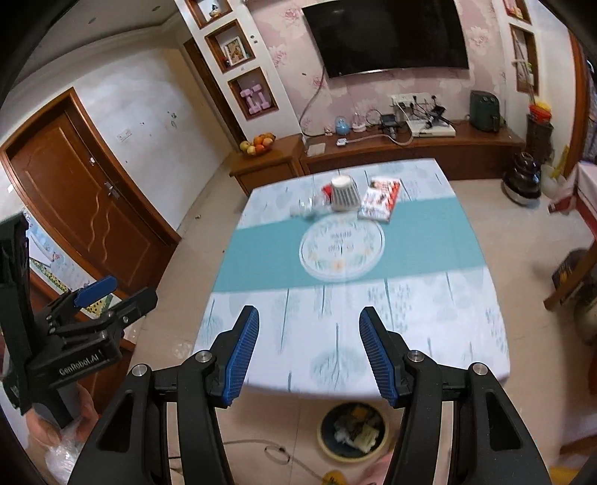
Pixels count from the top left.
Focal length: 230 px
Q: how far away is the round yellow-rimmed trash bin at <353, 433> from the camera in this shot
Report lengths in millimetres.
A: Roughly 666 mm
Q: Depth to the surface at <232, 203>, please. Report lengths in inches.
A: Roughly 97.4 in
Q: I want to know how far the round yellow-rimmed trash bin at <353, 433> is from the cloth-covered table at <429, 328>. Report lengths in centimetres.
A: Roughly 62.1 cm
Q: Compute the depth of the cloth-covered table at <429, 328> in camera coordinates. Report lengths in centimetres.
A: Roughly 37.4 cm
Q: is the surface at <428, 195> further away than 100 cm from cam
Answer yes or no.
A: No
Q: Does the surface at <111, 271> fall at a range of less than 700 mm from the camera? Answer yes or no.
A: No
